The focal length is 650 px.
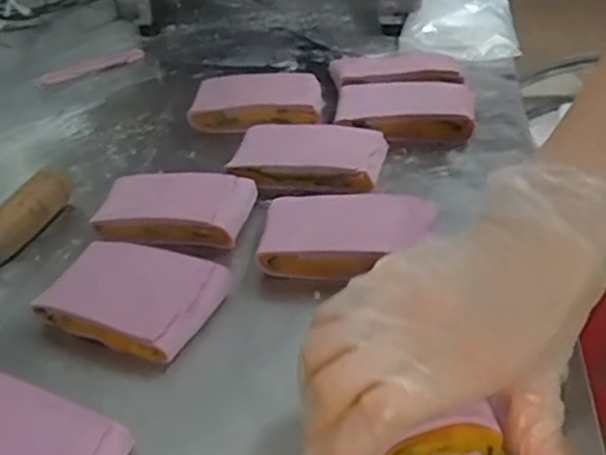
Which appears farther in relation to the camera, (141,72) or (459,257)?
(141,72)

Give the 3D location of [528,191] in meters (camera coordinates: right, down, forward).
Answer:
(0.101, -0.016, 0.307)

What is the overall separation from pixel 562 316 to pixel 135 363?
0.753 ft

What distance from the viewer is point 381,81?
0.588m

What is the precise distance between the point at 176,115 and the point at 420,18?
282mm

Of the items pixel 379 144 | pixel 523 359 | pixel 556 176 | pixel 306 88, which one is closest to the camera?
pixel 523 359

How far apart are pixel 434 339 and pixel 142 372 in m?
0.180

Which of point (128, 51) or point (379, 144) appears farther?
point (128, 51)

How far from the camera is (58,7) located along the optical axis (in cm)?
88.5

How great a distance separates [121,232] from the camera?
440 millimetres

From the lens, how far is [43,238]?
457mm

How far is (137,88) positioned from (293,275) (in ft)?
1.109

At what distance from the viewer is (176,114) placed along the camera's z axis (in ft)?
1.996

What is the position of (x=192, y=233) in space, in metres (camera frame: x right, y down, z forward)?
(-0.075, 0.004, 0.440)

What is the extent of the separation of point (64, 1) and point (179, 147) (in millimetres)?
468

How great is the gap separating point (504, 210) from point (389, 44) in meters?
0.446

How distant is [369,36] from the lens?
0.730 metres

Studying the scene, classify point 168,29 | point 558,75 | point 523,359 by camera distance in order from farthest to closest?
point 558,75
point 168,29
point 523,359

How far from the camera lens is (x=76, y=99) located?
25.23 inches

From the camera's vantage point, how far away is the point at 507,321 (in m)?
0.276

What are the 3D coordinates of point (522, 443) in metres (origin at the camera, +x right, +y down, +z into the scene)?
(0.088, 0.087, 0.269)

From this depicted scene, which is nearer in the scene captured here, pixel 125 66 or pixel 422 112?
pixel 422 112

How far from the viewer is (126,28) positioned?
2.653ft
